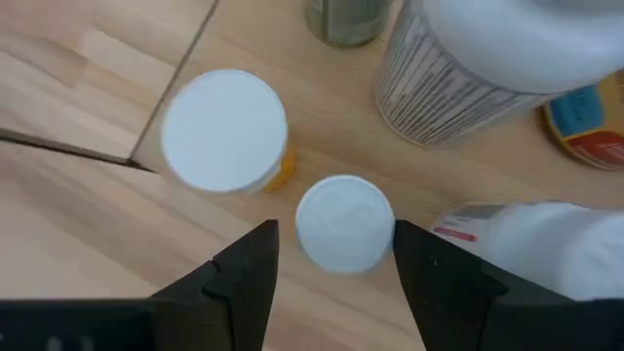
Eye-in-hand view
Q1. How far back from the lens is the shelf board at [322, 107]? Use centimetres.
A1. About 18.0 cm.

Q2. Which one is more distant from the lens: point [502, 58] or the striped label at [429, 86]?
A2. The striped label at [429, 86].

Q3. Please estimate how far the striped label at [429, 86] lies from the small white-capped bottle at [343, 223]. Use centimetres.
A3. About 5.6 cm.

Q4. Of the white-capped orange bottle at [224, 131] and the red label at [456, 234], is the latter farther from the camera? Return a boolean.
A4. True

